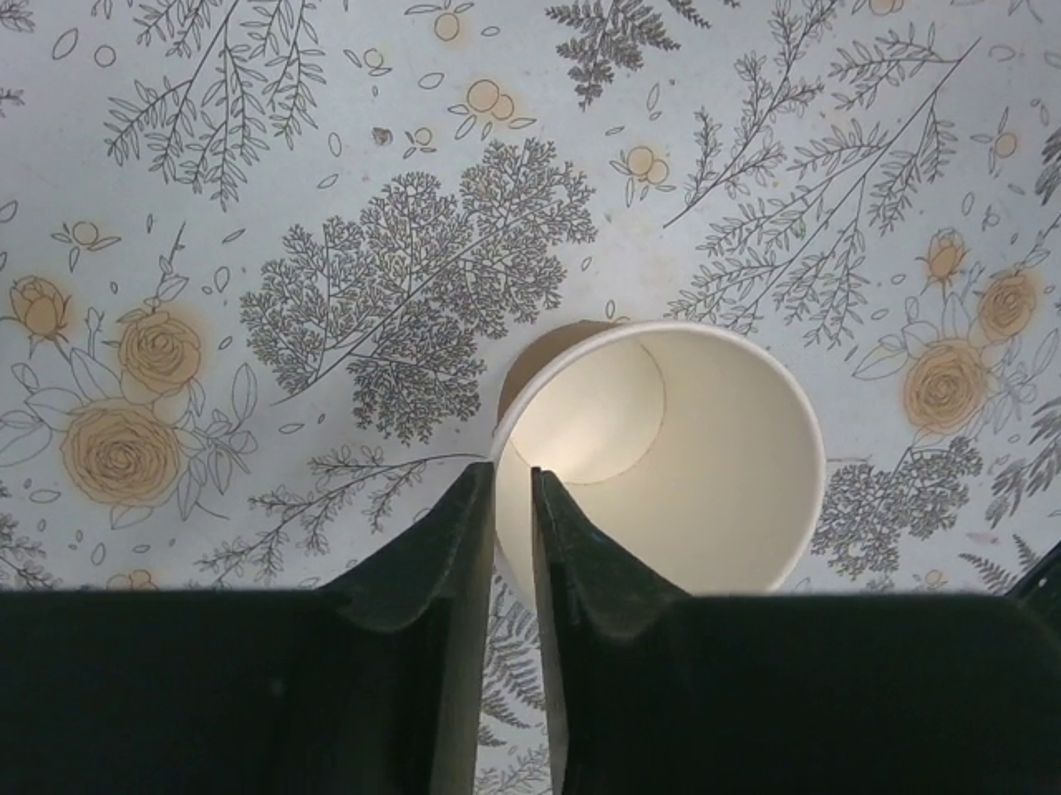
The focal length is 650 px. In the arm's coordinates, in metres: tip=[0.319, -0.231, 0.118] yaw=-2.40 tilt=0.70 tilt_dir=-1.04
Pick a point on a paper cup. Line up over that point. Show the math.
Paper cup: pixel (672, 426)
Going straight down, the gripper lands at: (470, 401)
Gap right in the image ≈ 0.067 m
Gap up in the image ≈ -0.005 m
Image right, in the arm's axes = (cos(yaw), sin(yaw)) = (cos(-2.40), sin(-2.40)) = (-0.737, -0.675)
Image up, in the arm's axes = (-sin(yaw), cos(yaw)) = (0.675, -0.737)
Move = gap right × image right + gap up × image up = 0.067 × (-0.737, -0.675) + (-0.005) × (0.675, -0.737) = (-0.053, -0.042) m
New position = tip + move = (0.319, -0.231) + (-0.053, -0.042) = (0.266, -0.273) m
Distance to move = √((-0.053)² + (-0.042)²) = 0.068 m
Lined up before moving (within 0.02 m)? 0.068 ≥ 0.02, so no
